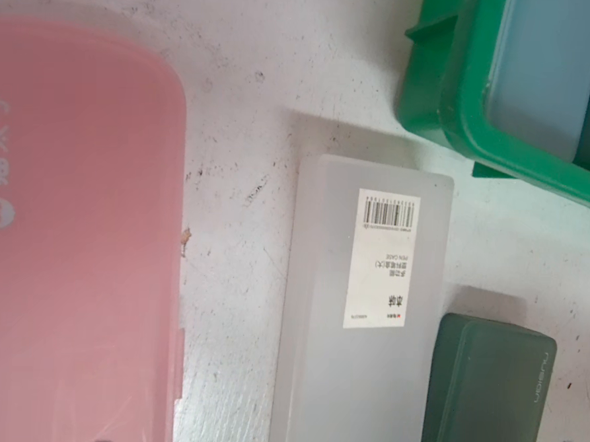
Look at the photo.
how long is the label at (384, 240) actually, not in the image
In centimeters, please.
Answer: 5.5 cm
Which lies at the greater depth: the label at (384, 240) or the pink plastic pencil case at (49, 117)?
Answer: The label
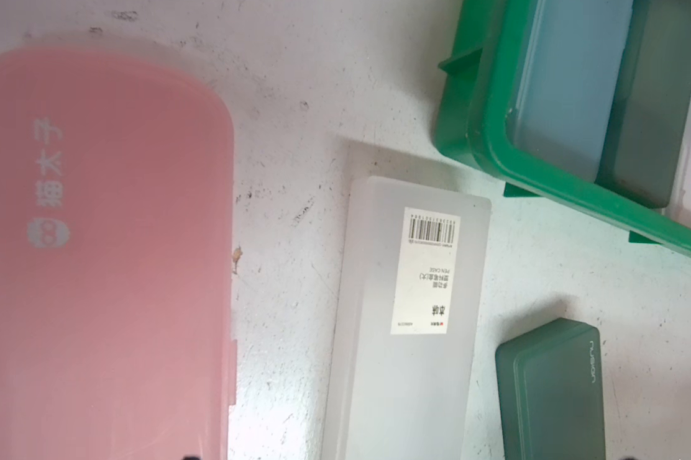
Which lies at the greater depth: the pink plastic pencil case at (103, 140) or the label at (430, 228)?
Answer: The label
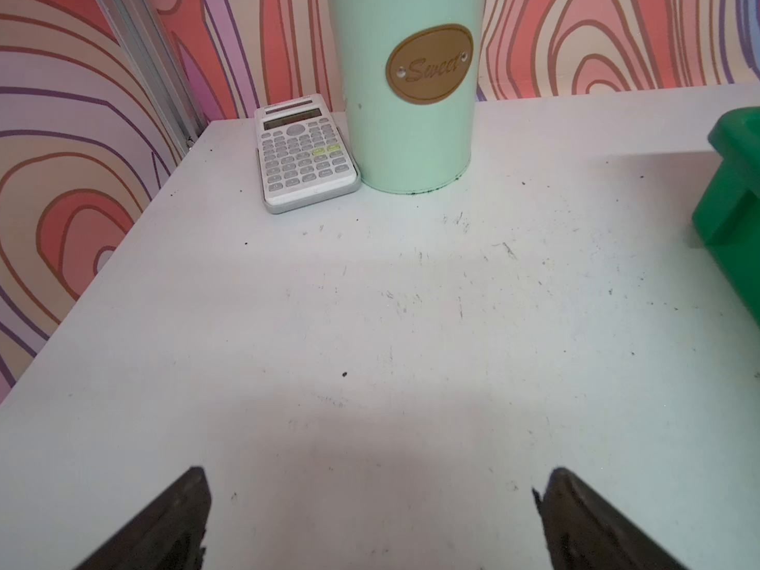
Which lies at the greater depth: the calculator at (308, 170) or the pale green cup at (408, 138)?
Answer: The calculator
